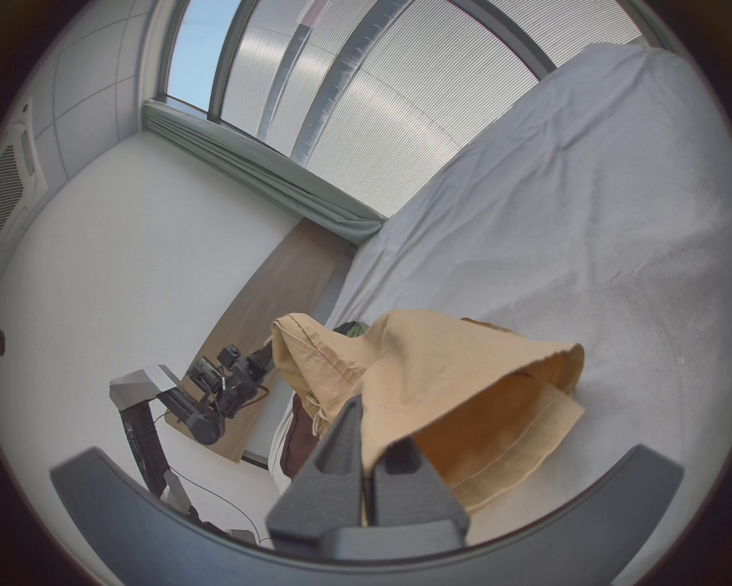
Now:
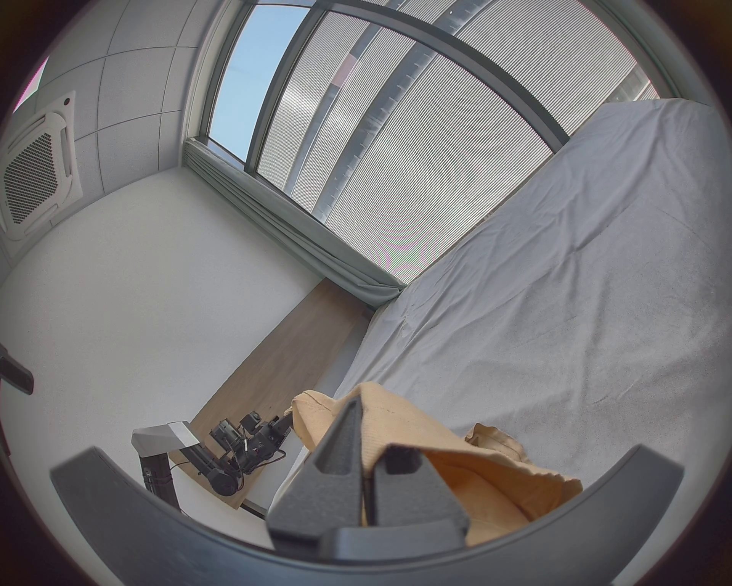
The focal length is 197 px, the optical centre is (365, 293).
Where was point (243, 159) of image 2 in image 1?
[205, 109]
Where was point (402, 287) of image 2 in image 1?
[383, 221]
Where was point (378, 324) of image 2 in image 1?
[361, 259]
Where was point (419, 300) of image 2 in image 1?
[401, 227]
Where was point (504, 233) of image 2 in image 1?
[488, 150]
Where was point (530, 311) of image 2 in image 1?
[517, 208]
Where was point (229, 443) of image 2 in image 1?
[207, 383]
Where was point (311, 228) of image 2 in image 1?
[286, 168]
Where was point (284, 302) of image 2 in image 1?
[262, 246]
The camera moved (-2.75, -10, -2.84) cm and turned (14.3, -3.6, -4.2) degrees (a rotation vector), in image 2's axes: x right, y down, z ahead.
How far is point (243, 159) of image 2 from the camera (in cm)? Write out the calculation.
Match in image 1: (205, 109)
Lens distortion: too large to triangulate
Depth ≈ 142.6 cm
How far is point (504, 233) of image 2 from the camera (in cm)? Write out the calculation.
Match in image 1: (488, 150)
Lens distortion: too large to triangulate
Depth ≈ 63.3 cm
